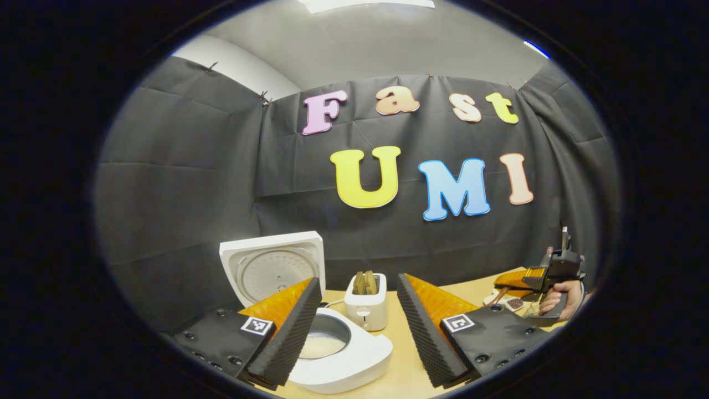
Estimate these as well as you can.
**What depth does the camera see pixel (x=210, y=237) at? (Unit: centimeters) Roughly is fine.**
~64 cm.

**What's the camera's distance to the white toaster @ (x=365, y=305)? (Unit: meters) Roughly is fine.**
~0.46 m.

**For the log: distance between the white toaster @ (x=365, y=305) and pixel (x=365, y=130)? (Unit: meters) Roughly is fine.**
~0.92 m.

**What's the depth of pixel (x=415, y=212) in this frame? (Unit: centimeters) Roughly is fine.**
~82 cm.

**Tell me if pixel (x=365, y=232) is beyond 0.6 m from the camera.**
Yes.

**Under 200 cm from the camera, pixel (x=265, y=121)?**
Yes.

